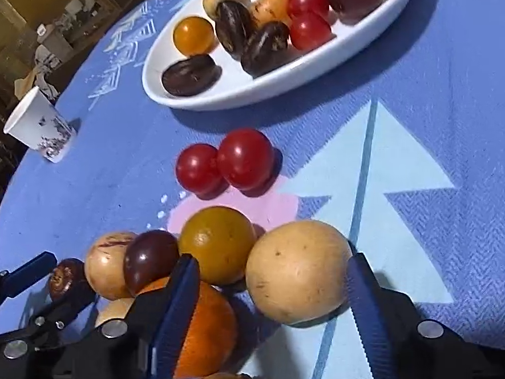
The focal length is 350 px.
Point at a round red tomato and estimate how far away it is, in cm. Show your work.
Location: (245, 152)
Opposite edges: (246, 128), (246, 190)
Span in the image = 190 − 128 = 62 px
Physical span ≈ 3.3 cm
Distance = focal length × physical span ÷ span in the image = 350 × 3.3 ÷ 62 = 18.6 cm
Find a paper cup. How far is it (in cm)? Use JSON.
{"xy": [36, 122], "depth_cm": 35.1}
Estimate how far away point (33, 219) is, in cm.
34.1
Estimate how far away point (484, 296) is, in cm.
10.9
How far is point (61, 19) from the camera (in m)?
1.405
